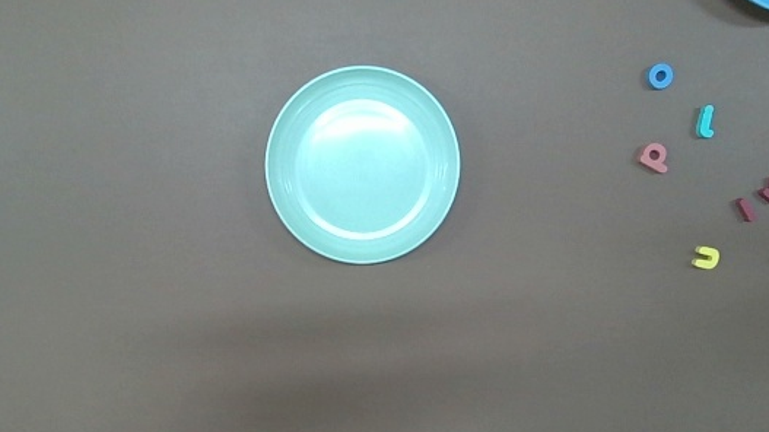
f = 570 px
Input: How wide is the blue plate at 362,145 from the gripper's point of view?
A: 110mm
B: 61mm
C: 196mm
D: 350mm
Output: C
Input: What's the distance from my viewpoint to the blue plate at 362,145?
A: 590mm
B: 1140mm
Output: A
